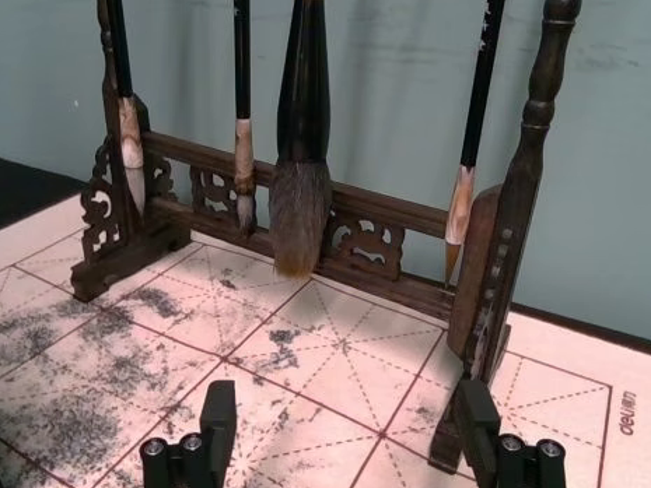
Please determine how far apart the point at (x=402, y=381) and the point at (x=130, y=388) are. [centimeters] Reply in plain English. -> The distance from the point at (x=402, y=381) to the point at (x=130, y=388) is 14.9 centimeters.
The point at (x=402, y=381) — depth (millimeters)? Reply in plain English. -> The distance from the camera to the point at (x=402, y=381) is 310 millimeters.
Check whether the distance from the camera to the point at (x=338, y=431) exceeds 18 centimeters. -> yep
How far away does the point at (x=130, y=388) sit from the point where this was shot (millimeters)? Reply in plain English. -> Relative to the camera, the point at (x=130, y=388) sits at a depth of 300 millimeters.
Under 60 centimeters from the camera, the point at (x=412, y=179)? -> yep
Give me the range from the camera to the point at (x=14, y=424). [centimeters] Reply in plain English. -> Along the camera's viewing axis, the point at (x=14, y=424) is 27.7 centimeters out.
